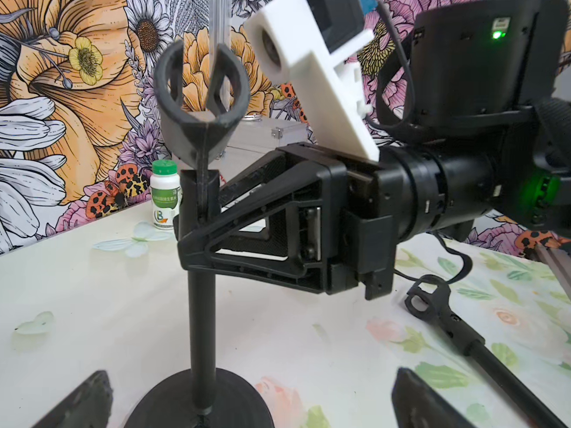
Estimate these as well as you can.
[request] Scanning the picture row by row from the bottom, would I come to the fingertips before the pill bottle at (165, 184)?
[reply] Yes.
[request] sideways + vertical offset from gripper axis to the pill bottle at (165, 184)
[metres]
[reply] Move the gripper 0.149 metres to the left and 0.076 metres down.
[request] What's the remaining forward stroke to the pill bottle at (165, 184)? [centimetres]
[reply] 39.2 centimetres from the fingertips.
